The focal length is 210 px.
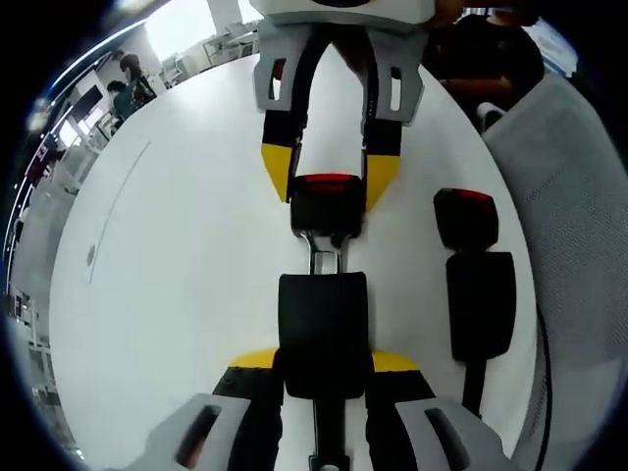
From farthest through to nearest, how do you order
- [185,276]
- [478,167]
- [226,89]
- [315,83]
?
[226,89]
[315,83]
[478,167]
[185,276]

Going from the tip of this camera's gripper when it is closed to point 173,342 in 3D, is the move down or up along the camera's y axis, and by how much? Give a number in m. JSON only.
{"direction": "down", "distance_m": 0.021}

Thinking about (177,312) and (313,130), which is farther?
(313,130)

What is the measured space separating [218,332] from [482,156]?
1.064 ft

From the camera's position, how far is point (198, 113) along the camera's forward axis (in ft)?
0.833

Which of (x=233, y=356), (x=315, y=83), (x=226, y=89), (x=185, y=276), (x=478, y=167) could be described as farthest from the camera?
(x=226, y=89)

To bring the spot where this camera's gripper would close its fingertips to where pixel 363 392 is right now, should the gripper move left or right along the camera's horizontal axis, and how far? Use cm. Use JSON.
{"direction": "right", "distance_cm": 1.9}

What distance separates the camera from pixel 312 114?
8.29 inches

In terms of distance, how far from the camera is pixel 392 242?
5.80 inches

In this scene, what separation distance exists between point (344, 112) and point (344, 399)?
27.6cm

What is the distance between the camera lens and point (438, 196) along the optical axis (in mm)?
146

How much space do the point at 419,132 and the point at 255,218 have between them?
0.198m

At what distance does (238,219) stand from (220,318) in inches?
3.25

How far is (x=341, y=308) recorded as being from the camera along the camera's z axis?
0.105 m

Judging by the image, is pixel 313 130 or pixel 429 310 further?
pixel 313 130

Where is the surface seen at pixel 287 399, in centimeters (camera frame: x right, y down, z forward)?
(-2.5, 10.3, 11.3)

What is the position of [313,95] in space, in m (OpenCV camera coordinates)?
(-0.014, -0.212, 0.230)

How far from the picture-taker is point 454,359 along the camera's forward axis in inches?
4.36

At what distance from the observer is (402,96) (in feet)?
0.299

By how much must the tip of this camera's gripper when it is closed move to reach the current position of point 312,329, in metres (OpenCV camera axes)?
(-0.009, -0.017, -0.013)

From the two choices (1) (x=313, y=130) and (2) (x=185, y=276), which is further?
(1) (x=313, y=130)

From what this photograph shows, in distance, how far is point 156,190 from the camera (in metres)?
0.193

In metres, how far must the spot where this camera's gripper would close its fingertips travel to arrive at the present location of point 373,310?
0.038

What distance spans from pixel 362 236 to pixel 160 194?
23.8 centimetres

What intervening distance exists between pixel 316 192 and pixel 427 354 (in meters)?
0.138

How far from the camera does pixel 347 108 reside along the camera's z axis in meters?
0.212

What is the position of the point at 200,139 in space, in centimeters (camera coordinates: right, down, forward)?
(-16.7, -14.9, 21.8)
